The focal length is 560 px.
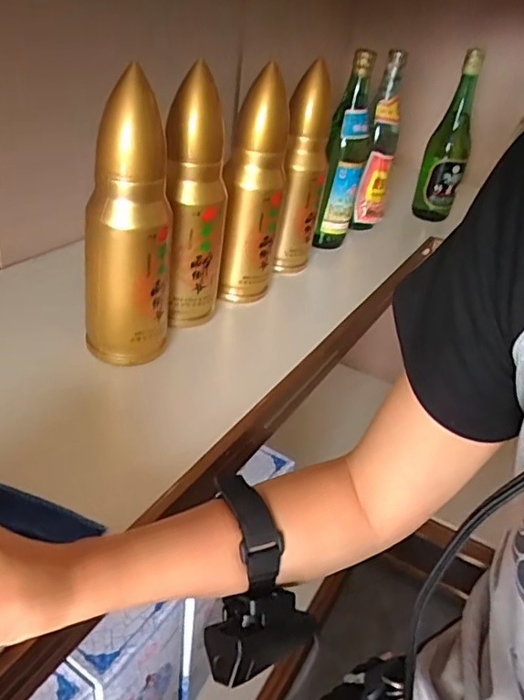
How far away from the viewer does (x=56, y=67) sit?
693 millimetres

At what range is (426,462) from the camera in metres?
0.328

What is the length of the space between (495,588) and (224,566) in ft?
0.496

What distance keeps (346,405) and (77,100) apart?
854 mm

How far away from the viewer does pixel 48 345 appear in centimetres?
70.0

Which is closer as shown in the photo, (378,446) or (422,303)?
(422,303)

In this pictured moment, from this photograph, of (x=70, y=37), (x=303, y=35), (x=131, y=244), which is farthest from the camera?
(x=303, y=35)

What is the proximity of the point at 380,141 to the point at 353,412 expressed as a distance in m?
0.670

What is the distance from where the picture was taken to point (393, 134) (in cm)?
83.9

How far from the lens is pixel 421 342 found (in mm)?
305

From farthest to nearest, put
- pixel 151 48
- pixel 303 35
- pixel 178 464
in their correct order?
pixel 303 35
pixel 178 464
pixel 151 48

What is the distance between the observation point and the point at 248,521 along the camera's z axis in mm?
343

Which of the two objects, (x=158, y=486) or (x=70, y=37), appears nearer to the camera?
(x=70, y=37)

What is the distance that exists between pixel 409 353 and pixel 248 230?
0.325 metres

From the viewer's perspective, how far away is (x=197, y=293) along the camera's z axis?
570mm

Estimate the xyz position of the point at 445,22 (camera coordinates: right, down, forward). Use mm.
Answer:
(415, -739, 1268)

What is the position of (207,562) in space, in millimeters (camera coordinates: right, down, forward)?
(-32, 126, 332)

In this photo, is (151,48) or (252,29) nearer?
(151,48)

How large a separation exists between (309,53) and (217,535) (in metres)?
1.070

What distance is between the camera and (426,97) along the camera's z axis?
130.6cm

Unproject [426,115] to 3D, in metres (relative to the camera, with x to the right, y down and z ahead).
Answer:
(0.387, -0.549, 1.317)

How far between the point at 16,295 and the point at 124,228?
260 mm

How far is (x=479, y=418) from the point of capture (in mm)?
292
